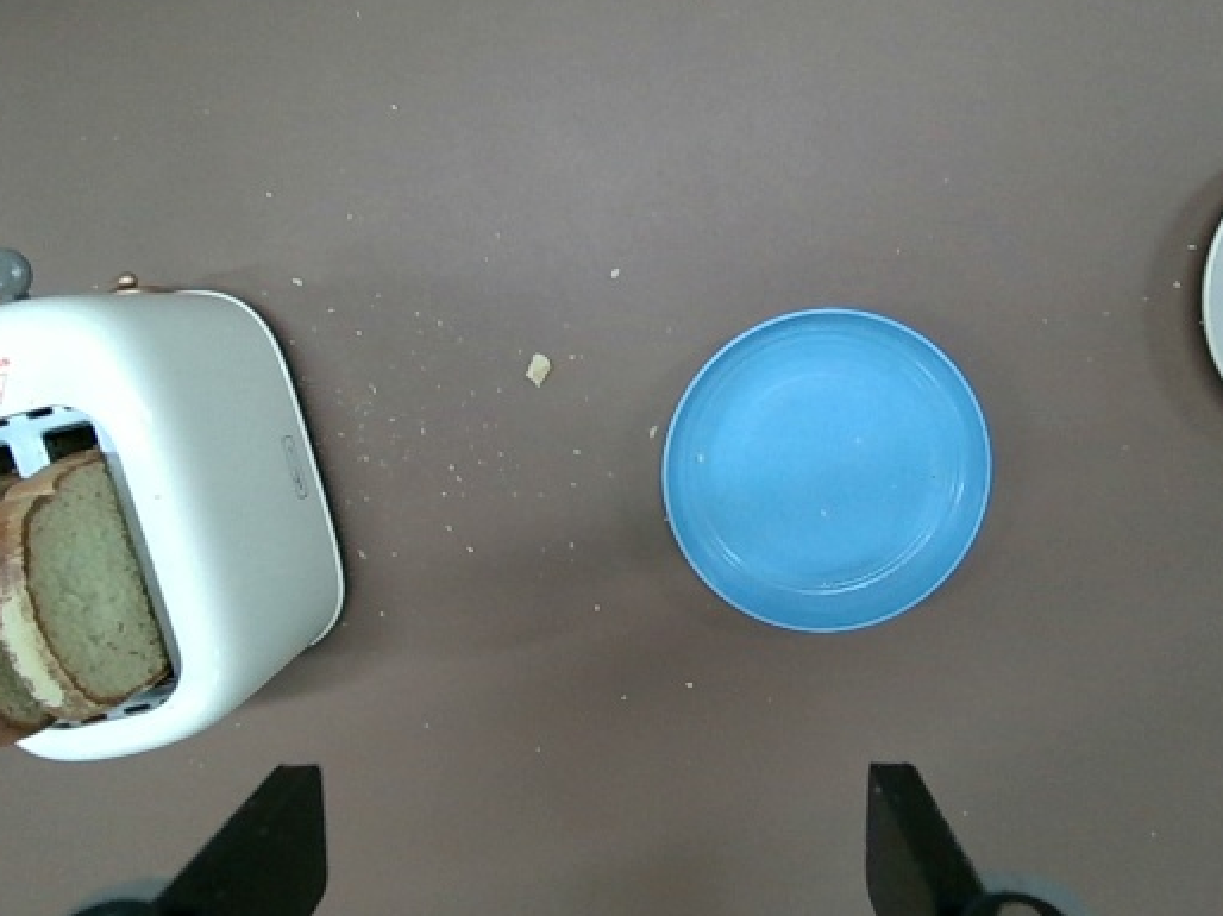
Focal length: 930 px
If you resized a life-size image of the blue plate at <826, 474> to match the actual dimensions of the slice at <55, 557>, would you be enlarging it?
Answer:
no
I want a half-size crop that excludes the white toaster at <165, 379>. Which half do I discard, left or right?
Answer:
left
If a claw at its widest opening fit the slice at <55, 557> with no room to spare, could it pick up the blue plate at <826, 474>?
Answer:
no
